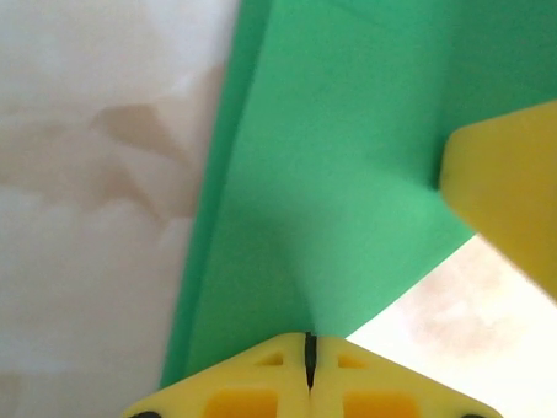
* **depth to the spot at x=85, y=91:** 7.7 centimeters.
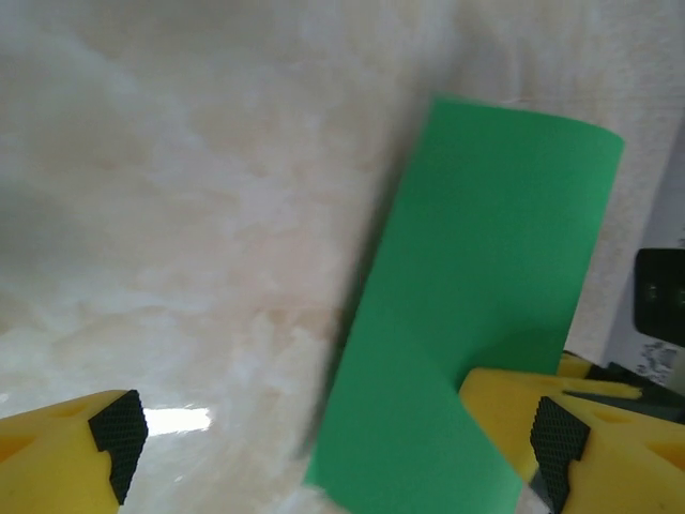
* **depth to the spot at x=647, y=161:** 54.4 centimeters.
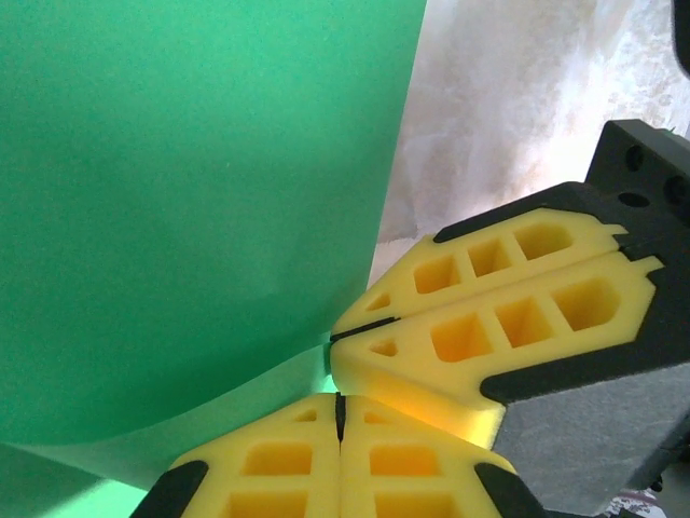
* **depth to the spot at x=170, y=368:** 8.4 centimeters.
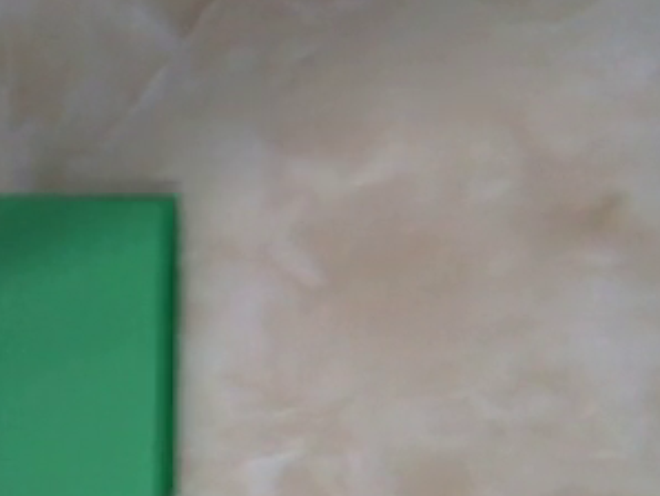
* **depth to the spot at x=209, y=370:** 27.0 centimeters.
